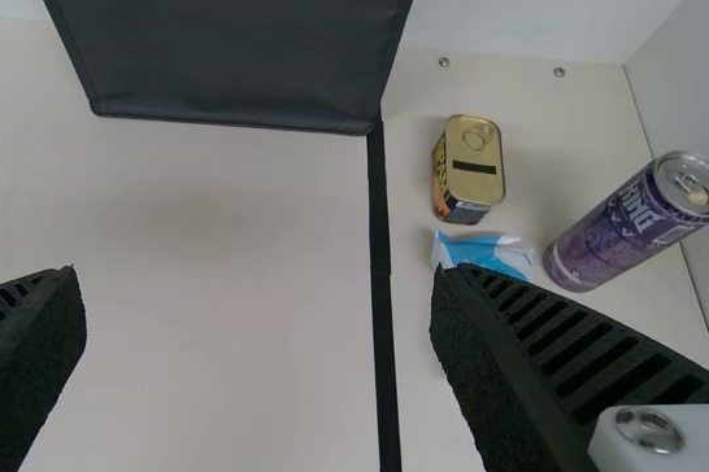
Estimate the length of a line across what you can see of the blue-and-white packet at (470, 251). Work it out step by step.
Real size ≈ 8.7 cm
Edges: (433, 246), (536, 260)
Apparent size = √((536 − 433)² + (260 − 246)²) = 104 px
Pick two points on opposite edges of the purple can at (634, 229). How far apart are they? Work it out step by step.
Real size ≈ 5.8 cm
Edges: (612, 192), (651, 257)
Apparent size = √((651 − 612)² + (257 − 192)²) = 76 px
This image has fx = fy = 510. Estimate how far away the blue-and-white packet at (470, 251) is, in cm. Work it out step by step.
Distance from the camera = focal length × real size / apparent size = 510 × 8.7 / 104 = 42.7 cm
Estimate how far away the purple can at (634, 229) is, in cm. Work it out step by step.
Distance from the camera = focal length × real size / apparent size = 510 × 5.8 / 76 = 38.9 cm
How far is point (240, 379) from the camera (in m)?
0.423
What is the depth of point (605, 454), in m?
0.061
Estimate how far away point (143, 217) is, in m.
0.480
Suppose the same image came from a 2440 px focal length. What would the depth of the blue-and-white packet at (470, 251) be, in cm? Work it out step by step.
Distance from the camera = focal length × real size / apparent size = 2440 × 8.7 / 104 = 204.1 cm
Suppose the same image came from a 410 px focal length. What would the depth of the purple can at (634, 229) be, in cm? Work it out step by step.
Distance from the camera = focal length × real size / apparent size = 410 × 5.8 / 76 = 31.3 cm
